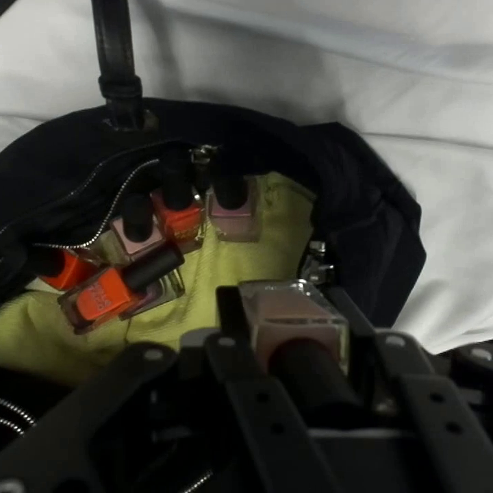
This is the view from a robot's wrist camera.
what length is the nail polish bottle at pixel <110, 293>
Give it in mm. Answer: 77 millimeters
